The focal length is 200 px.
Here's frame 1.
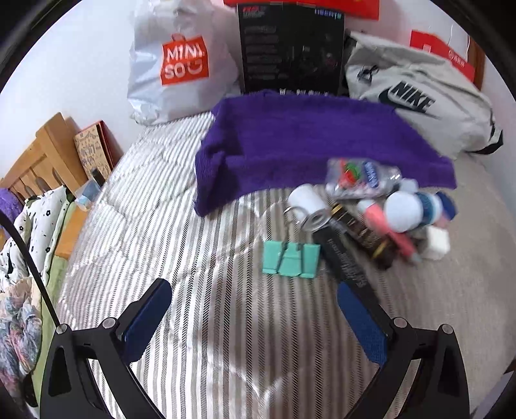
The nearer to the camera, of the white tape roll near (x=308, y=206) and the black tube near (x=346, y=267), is the black tube.
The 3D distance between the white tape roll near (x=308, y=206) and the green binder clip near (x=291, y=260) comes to 46 millimeters.
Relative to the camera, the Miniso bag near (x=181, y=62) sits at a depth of 228 millimeters.
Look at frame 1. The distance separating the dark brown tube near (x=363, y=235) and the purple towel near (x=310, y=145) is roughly 146 millimeters.
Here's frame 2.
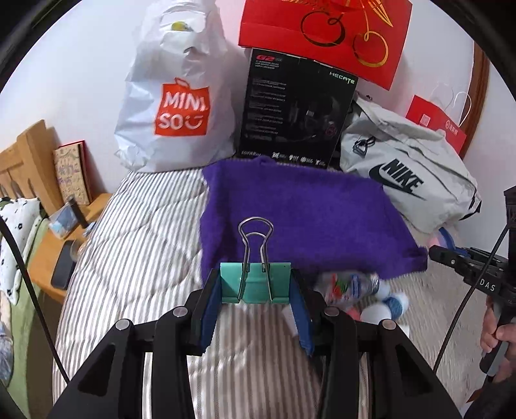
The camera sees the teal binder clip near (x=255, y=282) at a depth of 112 millimeters.
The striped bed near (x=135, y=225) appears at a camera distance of 251 millimeters.
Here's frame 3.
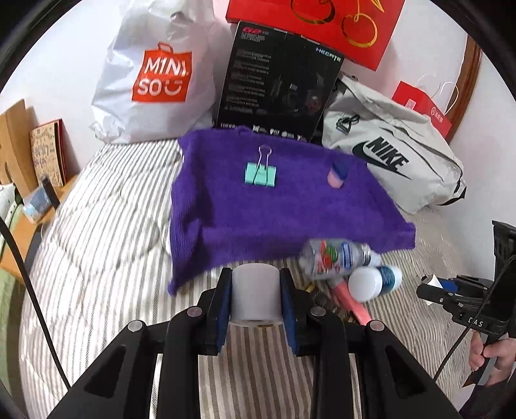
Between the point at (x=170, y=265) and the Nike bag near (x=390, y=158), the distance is 423 millimeters.
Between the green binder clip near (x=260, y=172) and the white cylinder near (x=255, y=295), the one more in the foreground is the white cylinder.
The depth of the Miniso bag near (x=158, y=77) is 196 millimeters.
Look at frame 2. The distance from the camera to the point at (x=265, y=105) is 320 millimeters.
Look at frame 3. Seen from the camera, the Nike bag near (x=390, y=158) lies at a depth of 320 millimeters.
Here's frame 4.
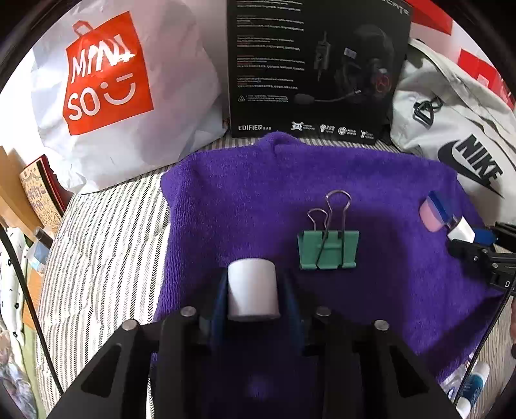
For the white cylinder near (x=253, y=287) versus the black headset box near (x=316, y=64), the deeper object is the black headset box.
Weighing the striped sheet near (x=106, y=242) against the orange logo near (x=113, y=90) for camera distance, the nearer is the orange logo.
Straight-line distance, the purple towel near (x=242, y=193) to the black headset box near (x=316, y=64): 160 millimeters.
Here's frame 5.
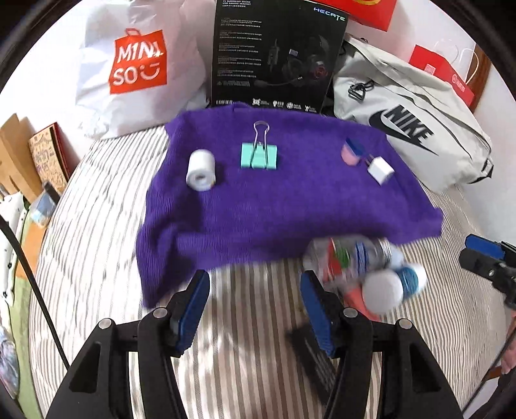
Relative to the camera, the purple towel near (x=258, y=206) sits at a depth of 195 millimeters.
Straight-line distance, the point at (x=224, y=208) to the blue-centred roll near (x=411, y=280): 188 millimeters.
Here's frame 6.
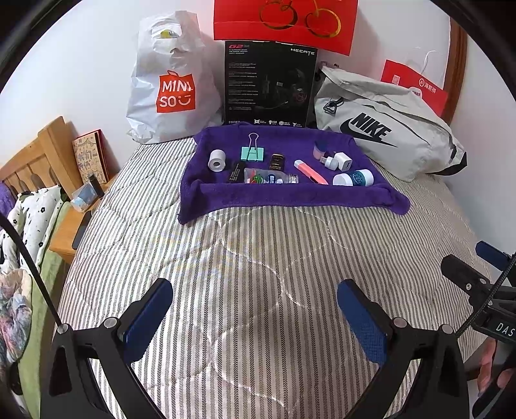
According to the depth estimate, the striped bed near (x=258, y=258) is 237 millimeters from the camera.
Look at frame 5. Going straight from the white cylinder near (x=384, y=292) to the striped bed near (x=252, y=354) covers 113 millimeters.
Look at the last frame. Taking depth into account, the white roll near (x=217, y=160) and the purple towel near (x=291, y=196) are 139 millimeters apart.
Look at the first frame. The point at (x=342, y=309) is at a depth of 96 millimeters.
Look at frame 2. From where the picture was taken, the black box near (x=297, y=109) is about 325 millimeters away.
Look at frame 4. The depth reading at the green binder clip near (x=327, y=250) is 124 millimeters.
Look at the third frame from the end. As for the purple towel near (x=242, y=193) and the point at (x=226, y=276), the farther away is the purple towel near (x=242, y=193).
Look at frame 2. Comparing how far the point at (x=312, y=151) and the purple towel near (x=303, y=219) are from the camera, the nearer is the purple towel near (x=303, y=219).
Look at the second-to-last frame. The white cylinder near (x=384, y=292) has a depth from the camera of 124 millimeters.
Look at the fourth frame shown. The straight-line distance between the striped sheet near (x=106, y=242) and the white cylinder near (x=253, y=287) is 145 millimeters.
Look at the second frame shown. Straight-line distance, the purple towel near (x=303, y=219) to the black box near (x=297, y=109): 211 millimeters.
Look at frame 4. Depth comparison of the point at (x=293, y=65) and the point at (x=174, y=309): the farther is the point at (x=293, y=65).
